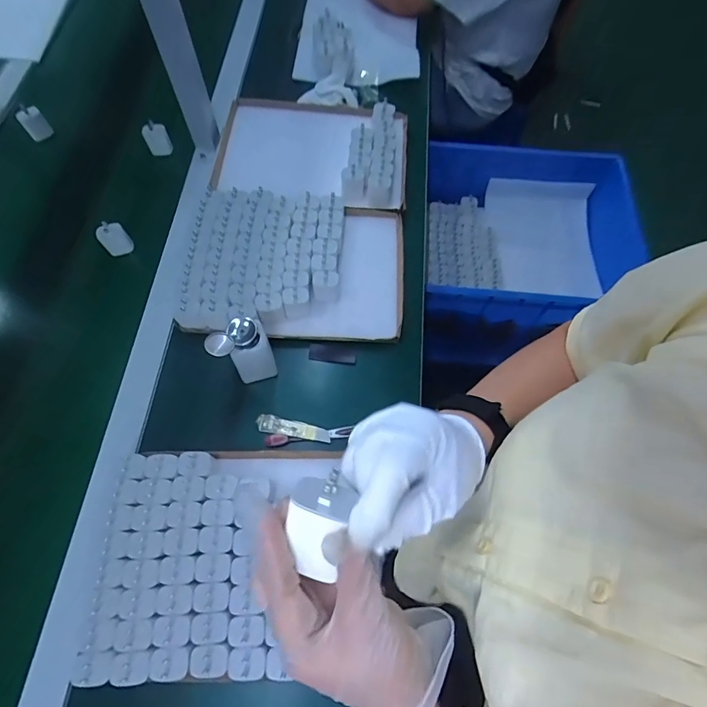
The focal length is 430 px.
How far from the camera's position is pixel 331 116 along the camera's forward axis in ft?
2.768

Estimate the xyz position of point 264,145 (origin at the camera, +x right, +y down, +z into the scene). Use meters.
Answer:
(-0.201, -0.474, 0.952)

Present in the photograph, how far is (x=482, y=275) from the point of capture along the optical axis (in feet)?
3.203

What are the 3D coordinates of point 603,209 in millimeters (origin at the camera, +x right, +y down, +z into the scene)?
(646, -374, 1096)

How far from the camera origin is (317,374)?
2.183 ft

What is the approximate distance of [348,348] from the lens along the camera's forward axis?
671 millimetres

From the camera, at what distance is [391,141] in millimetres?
765

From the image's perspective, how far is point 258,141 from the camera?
941 mm

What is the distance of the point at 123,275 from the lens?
808 millimetres

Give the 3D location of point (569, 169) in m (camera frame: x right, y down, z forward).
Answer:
(0.520, -0.446, 1.018)

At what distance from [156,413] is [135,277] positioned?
0.334m

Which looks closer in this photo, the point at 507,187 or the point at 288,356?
the point at 288,356

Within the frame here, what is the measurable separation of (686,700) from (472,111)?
129.0cm

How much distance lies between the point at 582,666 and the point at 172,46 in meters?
0.864

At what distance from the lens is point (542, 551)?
0.811ft

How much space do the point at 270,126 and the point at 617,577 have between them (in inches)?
37.80

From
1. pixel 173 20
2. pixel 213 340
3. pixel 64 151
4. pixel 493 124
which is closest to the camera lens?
pixel 213 340

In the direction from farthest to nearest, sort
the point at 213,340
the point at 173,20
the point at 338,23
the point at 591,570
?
the point at 338,23
the point at 173,20
the point at 213,340
the point at 591,570

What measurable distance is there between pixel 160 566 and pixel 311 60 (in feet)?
3.169

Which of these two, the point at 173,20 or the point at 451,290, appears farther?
the point at 451,290

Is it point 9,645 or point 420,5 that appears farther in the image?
point 420,5

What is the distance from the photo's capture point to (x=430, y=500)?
10.06 inches

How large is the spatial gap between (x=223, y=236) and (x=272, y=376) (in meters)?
0.234
